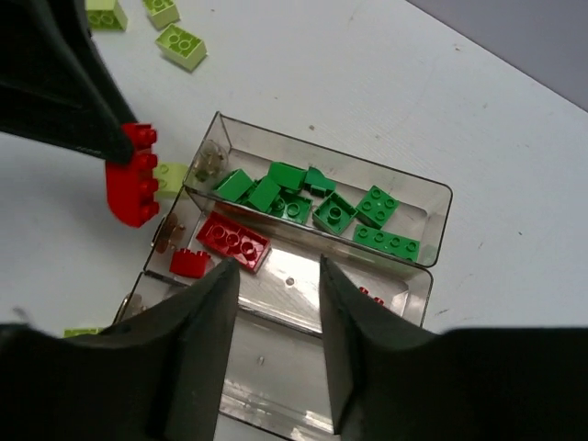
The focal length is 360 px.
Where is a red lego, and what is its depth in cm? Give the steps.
Pixel: (131, 186)
Endpoints: (130, 123), (133, 226)
Span in the image = sqrt((133 - 130)^2 + (226 - 123)^2) = 103 px
Physical span: about 6.3 cm
Distance from the camera = focal length * physical span / span in the image = 360 * 6.3 / 103 = 22.0 cm
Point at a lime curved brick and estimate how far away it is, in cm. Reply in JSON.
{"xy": [156, 13], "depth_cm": 42.0}
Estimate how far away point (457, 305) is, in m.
0.345
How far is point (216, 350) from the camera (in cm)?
10.5
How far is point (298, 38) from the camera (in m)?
0.434
